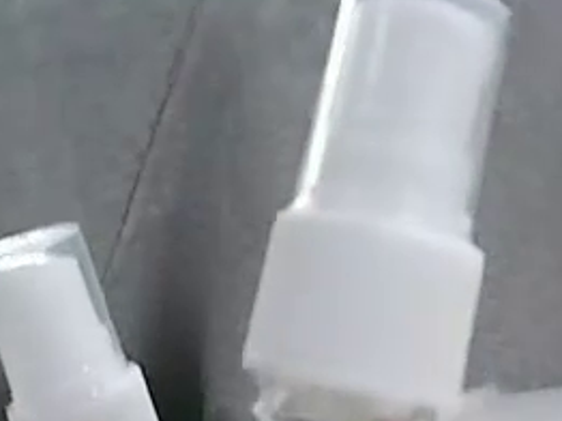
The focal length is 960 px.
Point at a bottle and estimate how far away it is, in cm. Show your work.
Location: (84, 419)
Edge pixels: (11, 401), (141, 374)
Size in the image = sqrt((141 - 11)^2 + (401 - 374)^2) = 133 px
Actual size ≈ 2.2 cm
Depth = focal length * actual size / size in the image = 960 * 2.2 / 133 = 15.9 cm
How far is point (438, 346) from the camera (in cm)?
10.0
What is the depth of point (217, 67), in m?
0.326
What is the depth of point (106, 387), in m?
0.157
